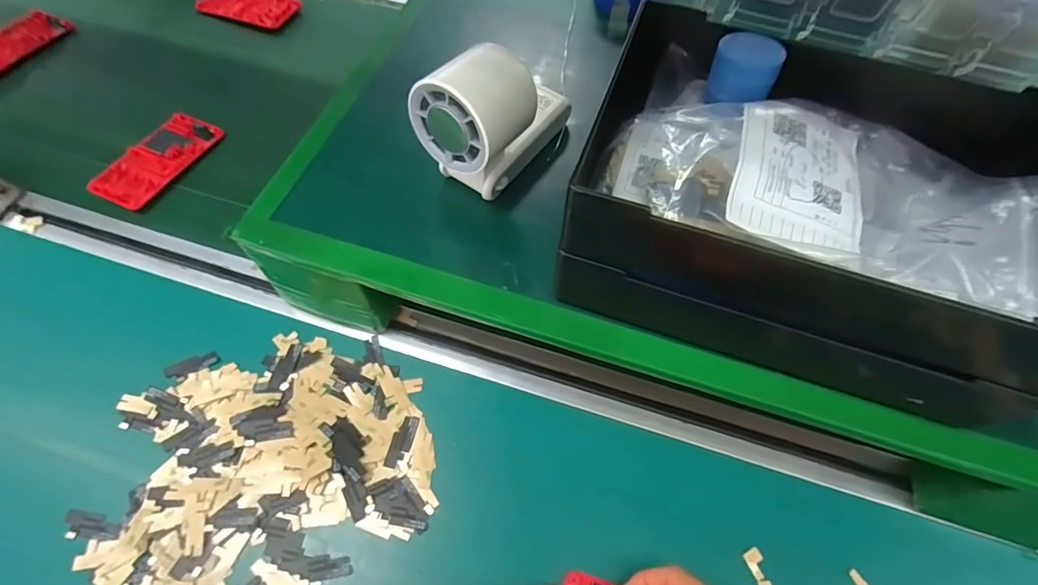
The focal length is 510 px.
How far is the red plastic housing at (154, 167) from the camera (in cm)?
51.0
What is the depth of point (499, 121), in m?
0.313
